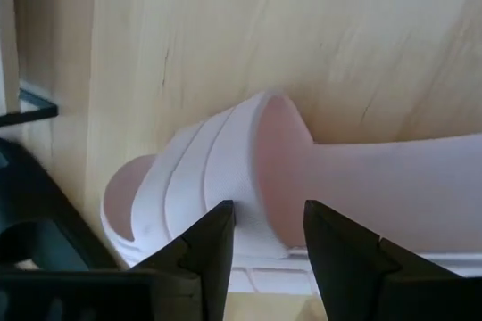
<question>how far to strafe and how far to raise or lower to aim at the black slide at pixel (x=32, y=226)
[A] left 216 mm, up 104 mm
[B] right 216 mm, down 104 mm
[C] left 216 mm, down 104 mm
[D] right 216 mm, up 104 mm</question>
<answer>C</answer>
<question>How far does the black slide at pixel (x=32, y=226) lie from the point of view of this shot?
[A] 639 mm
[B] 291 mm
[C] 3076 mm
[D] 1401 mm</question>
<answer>B</answer>
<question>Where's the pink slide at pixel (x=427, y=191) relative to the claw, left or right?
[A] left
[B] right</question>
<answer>B</answer>
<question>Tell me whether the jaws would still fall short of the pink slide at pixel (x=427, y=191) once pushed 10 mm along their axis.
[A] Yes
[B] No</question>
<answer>A</answer>
